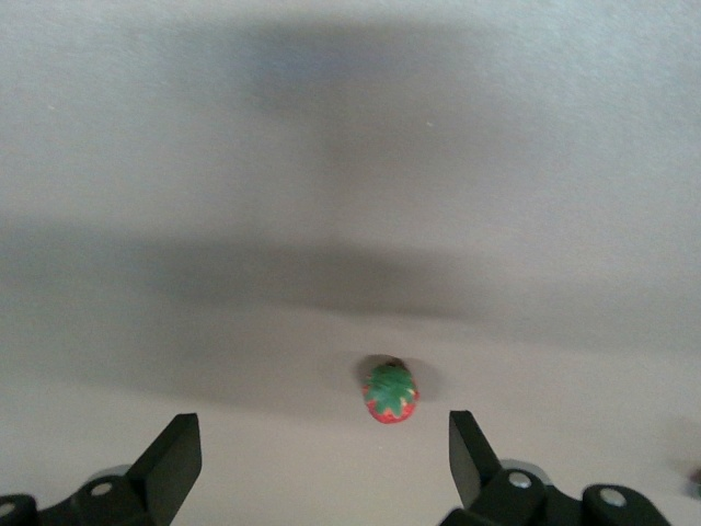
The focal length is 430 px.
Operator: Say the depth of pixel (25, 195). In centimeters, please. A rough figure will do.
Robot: 25
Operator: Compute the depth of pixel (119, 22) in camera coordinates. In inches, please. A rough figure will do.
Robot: 8
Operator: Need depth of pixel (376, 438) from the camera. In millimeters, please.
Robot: 282
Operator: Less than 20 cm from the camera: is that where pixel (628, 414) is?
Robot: No.
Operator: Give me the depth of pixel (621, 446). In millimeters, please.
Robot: 246
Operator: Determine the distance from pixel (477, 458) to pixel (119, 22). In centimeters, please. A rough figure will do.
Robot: 23
